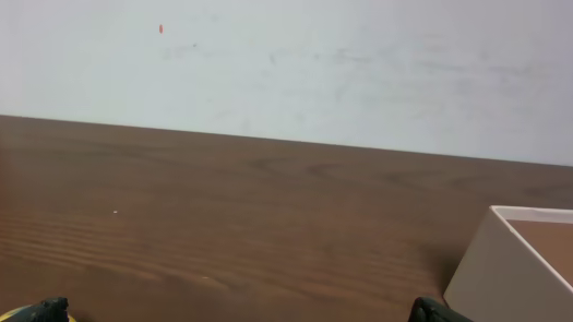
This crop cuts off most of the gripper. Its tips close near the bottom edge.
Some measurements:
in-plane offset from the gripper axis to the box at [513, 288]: 7.5 inches right, 3.6 inches down
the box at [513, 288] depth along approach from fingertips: 4.5 inches
